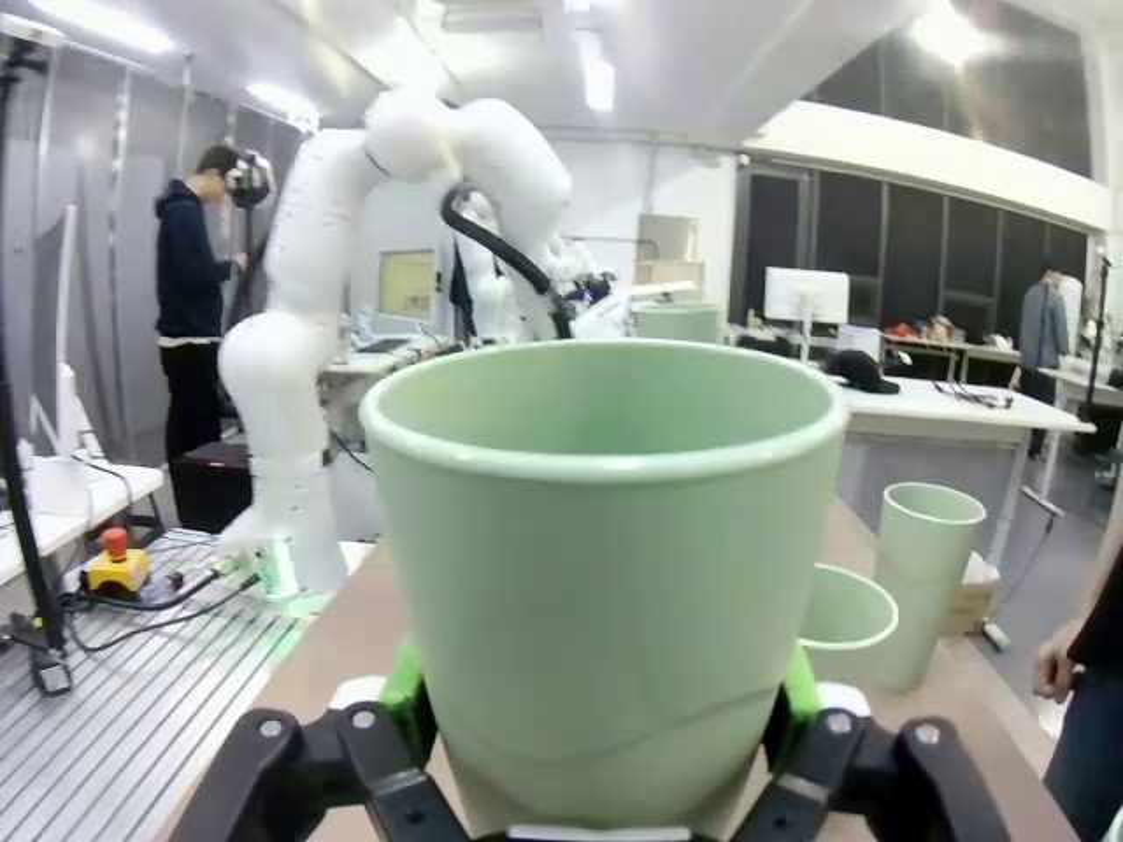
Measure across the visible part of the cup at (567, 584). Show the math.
Real size ~ 5.8 cm
Edge pixels: (402, 590), (811, 577)
Size in pixels = sqrt((811 - 402)**2 + (590 - 577)**2) = 409 px
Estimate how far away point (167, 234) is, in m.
2.078
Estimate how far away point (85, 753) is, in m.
0.479
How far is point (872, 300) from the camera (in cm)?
507.0
